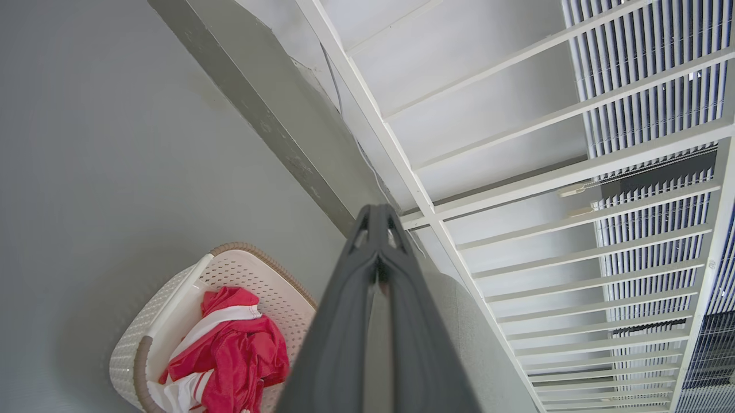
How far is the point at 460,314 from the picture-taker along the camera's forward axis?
24.41 inches

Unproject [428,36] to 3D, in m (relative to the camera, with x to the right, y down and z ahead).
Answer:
(0.184, -0.487, 0.838)

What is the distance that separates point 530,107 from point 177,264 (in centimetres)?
105.0

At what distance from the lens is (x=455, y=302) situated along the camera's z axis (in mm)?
637

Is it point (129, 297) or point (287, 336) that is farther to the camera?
point (287, 336)

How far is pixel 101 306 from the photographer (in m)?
0.35

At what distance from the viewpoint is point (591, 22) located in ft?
1.82

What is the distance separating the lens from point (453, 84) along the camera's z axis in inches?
26.86

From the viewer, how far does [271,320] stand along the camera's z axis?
0.48m

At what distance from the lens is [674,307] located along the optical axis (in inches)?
40.95

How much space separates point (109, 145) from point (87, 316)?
243mm

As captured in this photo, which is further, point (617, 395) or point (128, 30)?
point (617, 395)

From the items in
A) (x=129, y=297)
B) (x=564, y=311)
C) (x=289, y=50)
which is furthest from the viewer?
(x=564, y=311)

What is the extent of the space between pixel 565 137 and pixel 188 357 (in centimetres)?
118.1

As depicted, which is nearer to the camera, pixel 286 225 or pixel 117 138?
pixel 117 138

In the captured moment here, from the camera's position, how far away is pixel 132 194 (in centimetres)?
41.9

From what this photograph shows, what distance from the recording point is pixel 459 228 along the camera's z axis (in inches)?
47.70

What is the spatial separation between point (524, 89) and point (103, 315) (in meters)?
1.12

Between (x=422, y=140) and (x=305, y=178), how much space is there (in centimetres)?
50.7

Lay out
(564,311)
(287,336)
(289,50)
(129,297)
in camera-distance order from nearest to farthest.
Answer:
(129,297), (287,336), (289,50), (564,311)

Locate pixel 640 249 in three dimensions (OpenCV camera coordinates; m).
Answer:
(0.969, 0.184, 0.954)

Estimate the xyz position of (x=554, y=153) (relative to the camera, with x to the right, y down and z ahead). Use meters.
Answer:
(0.680, -0.162, 1.003)

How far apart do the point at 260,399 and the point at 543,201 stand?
3.559 ft
